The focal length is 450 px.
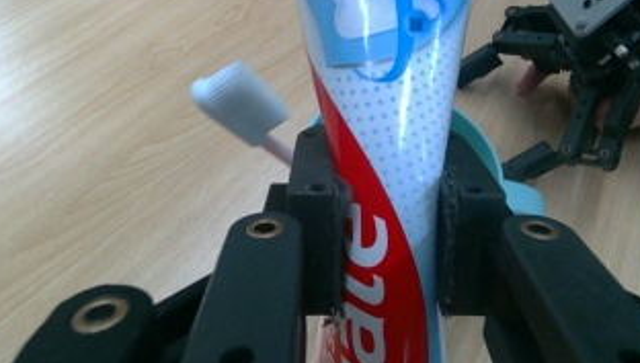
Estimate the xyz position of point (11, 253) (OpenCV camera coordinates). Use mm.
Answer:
(-170, 40, 257)

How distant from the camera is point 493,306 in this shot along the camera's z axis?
0.081m

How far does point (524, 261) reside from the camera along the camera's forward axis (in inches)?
2.60

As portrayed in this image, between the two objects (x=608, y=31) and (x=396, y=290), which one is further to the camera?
(x=608, y=31)

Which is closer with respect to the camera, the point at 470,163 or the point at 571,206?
the point at 470,163

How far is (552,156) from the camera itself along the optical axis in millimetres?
282

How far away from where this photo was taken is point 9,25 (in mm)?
356

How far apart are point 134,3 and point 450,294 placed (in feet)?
1.287

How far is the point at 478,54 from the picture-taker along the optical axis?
34.2 centimetres

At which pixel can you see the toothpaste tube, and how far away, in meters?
[392, 138], 0.082 meters

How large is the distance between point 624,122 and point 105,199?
1.064 feet

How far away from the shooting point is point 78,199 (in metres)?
0.279

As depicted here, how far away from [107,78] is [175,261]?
15.9cm

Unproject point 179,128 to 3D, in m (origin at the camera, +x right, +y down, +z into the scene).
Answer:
(-0.097, -0.037, 0.315)

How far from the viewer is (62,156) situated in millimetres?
294

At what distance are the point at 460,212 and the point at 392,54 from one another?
3.1cm

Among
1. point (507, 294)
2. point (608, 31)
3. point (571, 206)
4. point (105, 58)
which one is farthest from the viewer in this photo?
point (105, 58)

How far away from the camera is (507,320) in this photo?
7.5 cm
